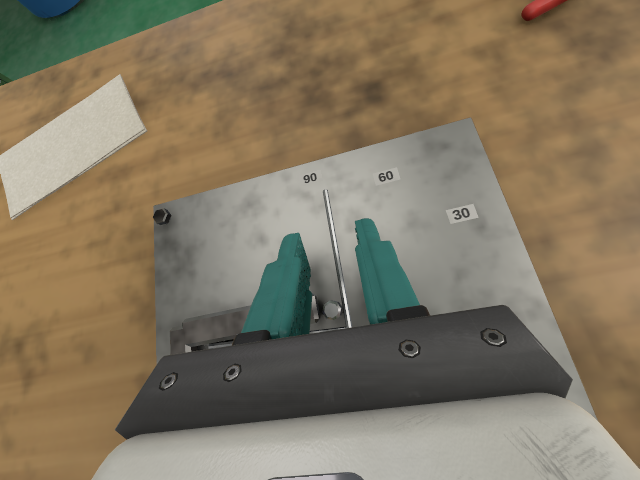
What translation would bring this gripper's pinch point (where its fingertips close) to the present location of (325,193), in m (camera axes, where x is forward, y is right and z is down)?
(0.032, -0.003, -0.038)

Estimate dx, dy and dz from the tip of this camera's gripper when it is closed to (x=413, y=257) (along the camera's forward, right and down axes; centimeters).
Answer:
(1.4, 5.6, 0.8)

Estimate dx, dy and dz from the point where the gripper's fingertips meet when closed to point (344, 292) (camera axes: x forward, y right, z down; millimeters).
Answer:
(14, 9, 31)

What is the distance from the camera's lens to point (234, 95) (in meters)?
0.29

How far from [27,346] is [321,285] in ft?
1.08

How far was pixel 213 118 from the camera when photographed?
0.28 m

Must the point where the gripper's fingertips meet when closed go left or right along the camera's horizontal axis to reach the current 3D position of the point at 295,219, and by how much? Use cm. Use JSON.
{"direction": "left", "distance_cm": 2.6}

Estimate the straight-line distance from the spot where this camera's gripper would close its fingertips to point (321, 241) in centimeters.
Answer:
2.9

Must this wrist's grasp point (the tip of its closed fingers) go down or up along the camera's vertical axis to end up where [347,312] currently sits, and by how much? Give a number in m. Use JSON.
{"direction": "down", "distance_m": 0.044}

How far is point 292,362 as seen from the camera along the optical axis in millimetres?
61

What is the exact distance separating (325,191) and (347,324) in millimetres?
95

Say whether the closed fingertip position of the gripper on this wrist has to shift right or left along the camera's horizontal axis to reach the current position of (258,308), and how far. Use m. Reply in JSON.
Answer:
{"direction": "left", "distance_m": 0.031}

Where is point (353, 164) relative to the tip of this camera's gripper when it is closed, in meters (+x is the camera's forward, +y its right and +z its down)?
(0.037, 0.018, -0.061)

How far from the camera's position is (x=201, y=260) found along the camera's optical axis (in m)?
0.20

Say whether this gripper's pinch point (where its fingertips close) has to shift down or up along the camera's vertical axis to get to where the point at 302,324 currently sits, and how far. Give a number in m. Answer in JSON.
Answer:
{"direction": "down", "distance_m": 0.034}

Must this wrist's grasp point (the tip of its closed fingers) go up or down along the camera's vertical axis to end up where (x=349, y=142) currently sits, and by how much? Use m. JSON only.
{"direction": "up", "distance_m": 0.100}

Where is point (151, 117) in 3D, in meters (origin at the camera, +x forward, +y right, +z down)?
(0.303, -0.204, -0.148)

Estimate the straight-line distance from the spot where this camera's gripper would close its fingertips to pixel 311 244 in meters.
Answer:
0.03

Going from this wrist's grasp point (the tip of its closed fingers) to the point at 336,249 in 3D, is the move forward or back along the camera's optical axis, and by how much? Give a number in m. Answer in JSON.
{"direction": "forward", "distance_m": 0.021}
